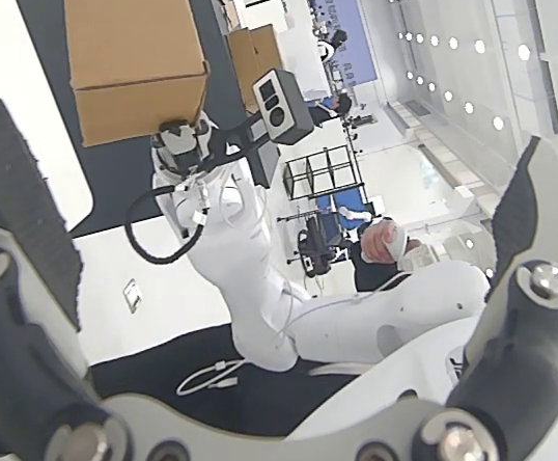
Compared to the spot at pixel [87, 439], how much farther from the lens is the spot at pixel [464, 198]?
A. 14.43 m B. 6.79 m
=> B
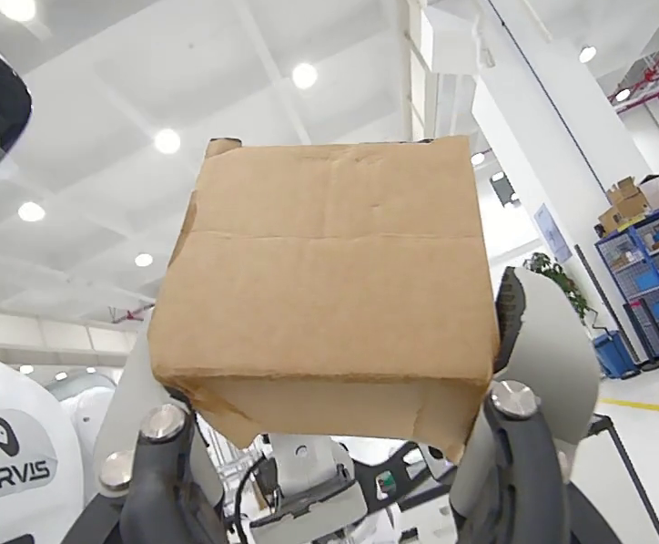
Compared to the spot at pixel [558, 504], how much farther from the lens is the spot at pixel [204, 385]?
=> 0.03 m
